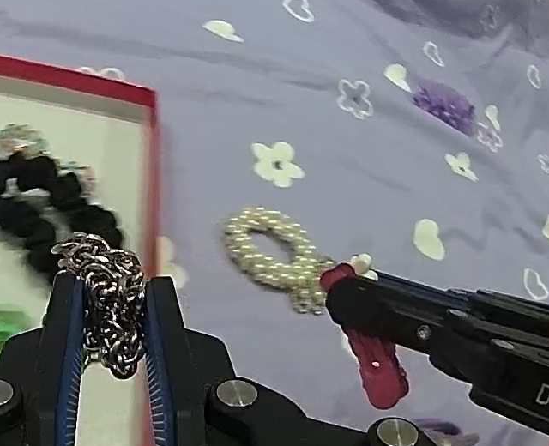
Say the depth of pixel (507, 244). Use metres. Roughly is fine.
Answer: 0.49 metres
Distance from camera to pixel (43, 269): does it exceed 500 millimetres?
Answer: no
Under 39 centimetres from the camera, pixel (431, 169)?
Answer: no
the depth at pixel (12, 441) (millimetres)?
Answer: 68 millimetres
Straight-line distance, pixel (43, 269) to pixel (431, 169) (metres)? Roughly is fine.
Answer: 0.38 metres
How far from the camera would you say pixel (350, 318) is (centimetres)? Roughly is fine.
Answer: 20 centimetres
